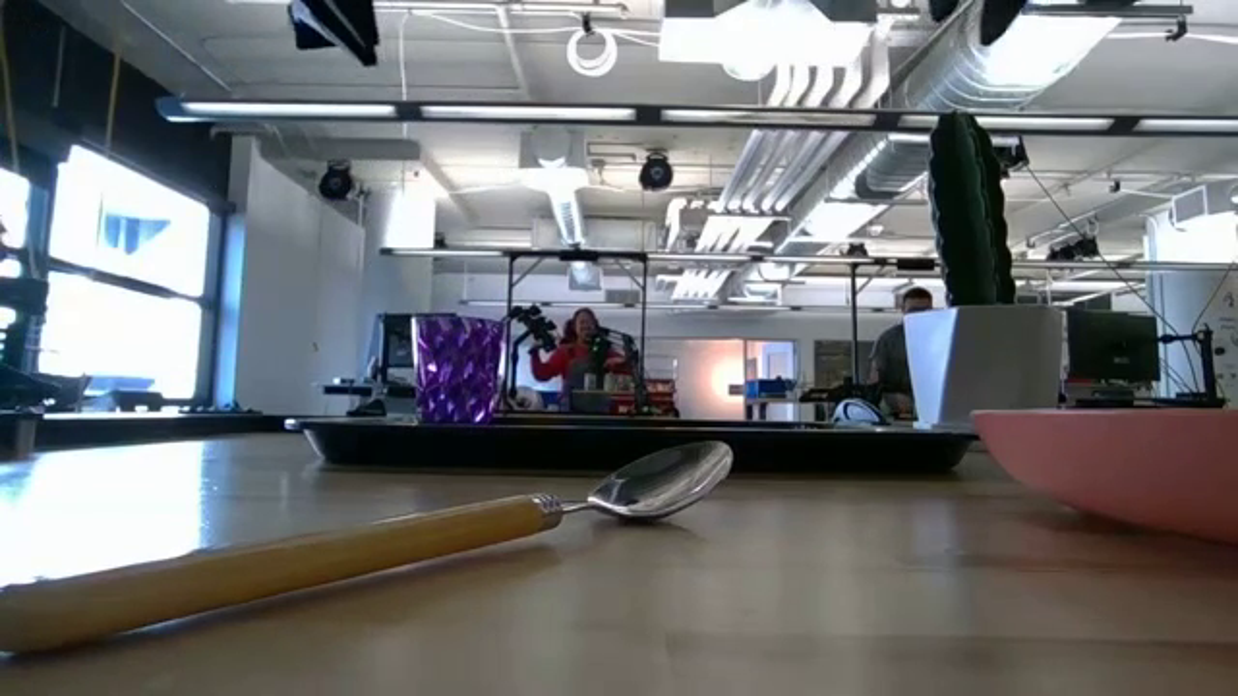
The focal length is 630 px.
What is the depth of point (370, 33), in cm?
43.5
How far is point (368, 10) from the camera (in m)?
0.434
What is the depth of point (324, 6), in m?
0.456
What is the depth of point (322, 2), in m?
0.457
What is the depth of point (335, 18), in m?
0.456
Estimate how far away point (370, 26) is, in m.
0.435
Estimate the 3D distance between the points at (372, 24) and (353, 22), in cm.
1.2
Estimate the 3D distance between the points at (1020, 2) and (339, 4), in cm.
40.1
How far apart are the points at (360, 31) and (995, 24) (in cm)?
38.3
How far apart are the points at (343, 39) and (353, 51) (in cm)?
0.9
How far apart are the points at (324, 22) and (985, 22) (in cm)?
42.3
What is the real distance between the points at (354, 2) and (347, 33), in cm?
3.1
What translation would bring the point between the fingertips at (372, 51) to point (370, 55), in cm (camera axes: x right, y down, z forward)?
-0.5, -0.1, 0.8
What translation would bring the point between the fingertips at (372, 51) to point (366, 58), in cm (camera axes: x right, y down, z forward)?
-0.7, 0.3, 0.7
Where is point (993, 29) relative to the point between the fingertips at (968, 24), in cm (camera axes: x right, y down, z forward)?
1.1, 0.3, 0.0
